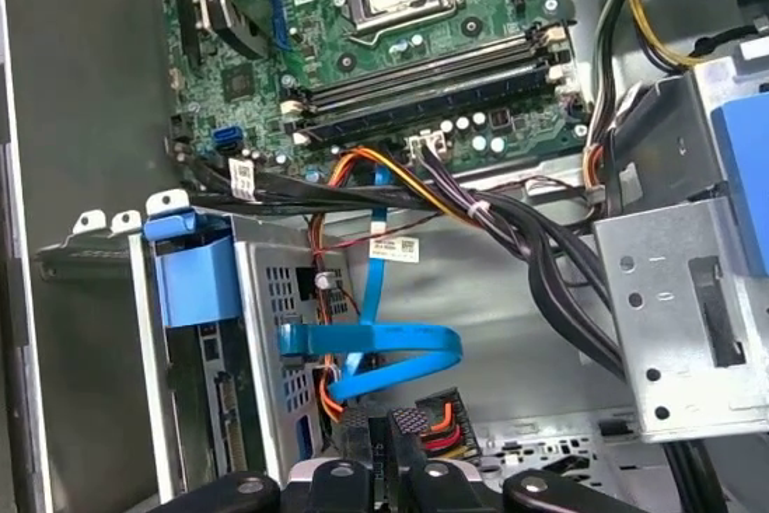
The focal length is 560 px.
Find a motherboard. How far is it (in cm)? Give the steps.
Pixel: (385, 13)
Edge pixels: (166, 33), (568, 11)
Size in the image = sqrt((568 - 166)**2 + (33 - 11)**2) = 403 px
Physical size ~ 25.4 cm
Depth = focal length * physical size / size in the image = 560 * 25.4 / 403 = 35.3 cm
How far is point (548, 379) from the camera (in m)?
0.306
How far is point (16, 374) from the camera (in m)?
0.196
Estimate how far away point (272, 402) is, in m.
0.199
